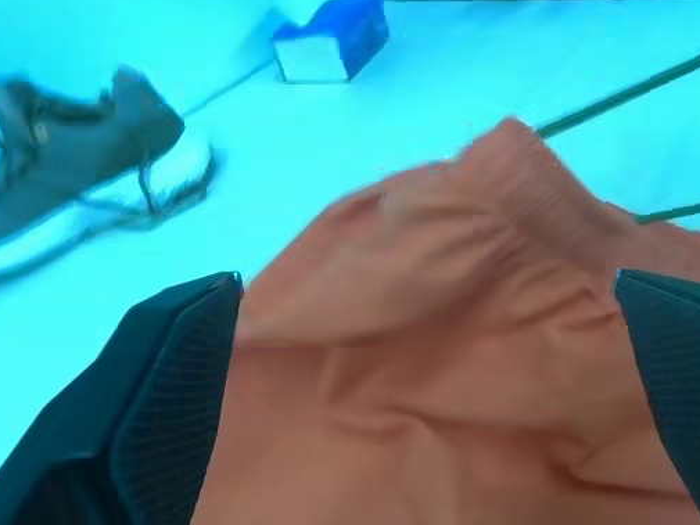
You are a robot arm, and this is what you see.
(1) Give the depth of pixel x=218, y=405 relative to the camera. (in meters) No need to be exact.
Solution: 0.09 m
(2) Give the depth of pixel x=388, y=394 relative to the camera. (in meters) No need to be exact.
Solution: 0.22 m
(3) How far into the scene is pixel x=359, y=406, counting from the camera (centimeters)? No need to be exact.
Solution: 22 cm
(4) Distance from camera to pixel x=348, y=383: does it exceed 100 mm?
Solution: yes
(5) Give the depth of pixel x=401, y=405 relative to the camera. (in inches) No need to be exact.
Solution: 9 in
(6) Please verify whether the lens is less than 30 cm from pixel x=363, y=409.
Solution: yes
